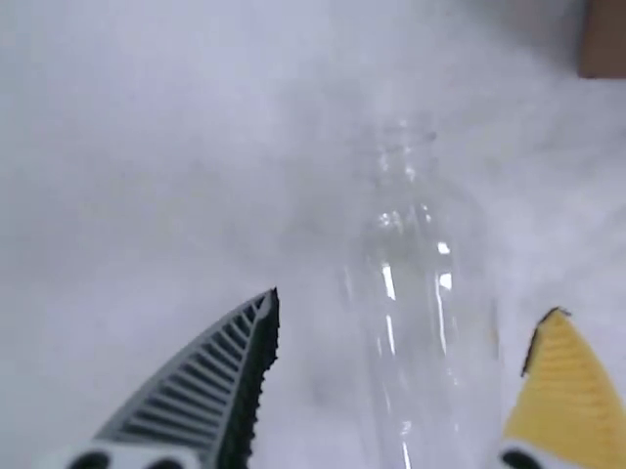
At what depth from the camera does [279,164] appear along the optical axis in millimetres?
130

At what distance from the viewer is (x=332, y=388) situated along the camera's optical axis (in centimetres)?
15.3

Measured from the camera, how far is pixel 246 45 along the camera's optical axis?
12.0 centimetres

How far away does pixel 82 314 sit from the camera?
0.476 feet

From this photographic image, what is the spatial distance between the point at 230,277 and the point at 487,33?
102 millimetres

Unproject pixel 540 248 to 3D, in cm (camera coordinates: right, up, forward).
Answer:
(7.0, -0.4, 13.7)

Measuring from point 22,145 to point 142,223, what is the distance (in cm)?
4.0

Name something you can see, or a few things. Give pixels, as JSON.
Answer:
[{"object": "uncapped clear bottle", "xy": [421, 321]}]

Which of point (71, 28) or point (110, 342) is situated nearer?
point (71, 28)

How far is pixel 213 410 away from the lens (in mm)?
85

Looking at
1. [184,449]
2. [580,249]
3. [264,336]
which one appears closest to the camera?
[184,449]

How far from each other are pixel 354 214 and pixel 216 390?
0.218 ft

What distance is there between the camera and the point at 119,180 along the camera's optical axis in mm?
132

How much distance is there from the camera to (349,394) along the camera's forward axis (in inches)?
6.04

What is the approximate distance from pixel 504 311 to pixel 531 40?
81mm

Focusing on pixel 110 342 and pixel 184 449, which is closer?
pixel 184 449

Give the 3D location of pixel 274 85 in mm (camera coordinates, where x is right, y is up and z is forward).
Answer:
(-11, 42, 123)

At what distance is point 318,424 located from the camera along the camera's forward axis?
0.16m
